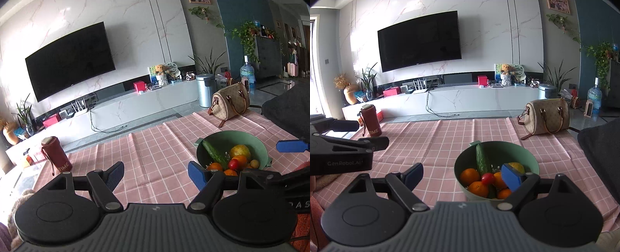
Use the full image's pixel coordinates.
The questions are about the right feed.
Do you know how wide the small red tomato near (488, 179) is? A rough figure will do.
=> 3 centimeters.
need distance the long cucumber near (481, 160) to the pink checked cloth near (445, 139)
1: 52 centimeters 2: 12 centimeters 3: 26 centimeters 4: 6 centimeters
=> 3
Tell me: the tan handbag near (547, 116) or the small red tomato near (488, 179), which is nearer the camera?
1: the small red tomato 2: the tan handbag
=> 1
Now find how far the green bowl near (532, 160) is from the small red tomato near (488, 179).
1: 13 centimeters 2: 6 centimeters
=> 1
